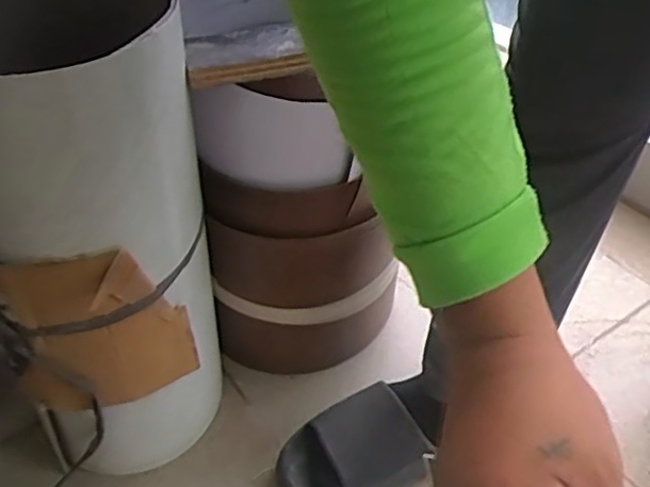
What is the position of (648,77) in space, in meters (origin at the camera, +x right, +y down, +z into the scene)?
(0.238, -0.123, 0.473)

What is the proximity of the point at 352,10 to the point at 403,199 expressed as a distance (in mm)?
95

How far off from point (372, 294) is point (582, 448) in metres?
0.53

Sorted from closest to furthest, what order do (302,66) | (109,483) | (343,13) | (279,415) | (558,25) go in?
(343,13), (558,25), (302,66), (109,483), (279,415)

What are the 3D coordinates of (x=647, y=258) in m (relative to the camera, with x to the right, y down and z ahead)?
(0.493, 0.022, 0.995)

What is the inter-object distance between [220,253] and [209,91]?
0.19 m

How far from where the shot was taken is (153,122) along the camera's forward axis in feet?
1.62

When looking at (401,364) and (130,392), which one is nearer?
(130,392)

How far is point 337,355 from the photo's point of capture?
85.2 cm

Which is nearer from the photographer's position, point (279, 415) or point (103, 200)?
point (103, 200)

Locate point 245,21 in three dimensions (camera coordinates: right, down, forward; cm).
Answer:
(-9.4, -26.3, 73.5)

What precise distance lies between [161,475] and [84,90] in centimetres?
47.2

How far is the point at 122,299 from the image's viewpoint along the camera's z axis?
542mm

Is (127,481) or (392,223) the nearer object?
(392,223)

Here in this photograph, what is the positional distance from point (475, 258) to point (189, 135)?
33.7 centimetres

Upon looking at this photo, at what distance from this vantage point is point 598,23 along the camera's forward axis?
0.46m

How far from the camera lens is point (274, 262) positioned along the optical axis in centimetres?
68.9

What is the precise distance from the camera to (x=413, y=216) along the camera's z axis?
1.024 feet

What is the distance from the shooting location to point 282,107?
57.0 cm

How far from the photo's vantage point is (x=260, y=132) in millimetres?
585

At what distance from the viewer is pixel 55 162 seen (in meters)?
0.46

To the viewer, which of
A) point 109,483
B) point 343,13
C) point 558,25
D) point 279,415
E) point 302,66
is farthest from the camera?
point 279,415

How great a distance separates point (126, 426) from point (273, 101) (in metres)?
0.37
